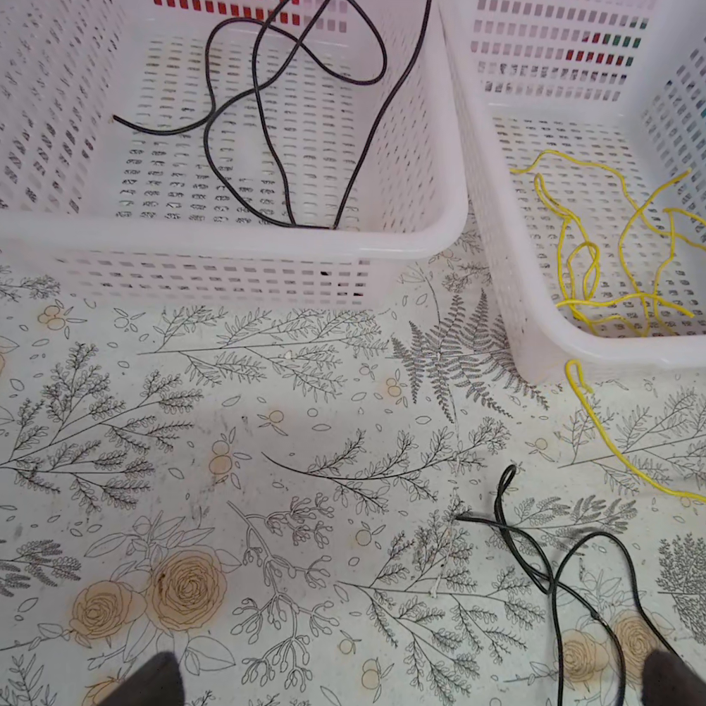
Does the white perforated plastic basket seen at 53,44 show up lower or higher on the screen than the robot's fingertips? higher
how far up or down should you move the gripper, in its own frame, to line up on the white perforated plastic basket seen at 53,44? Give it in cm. up 14.8cm
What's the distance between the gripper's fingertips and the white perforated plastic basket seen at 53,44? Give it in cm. approx. 41.6cm
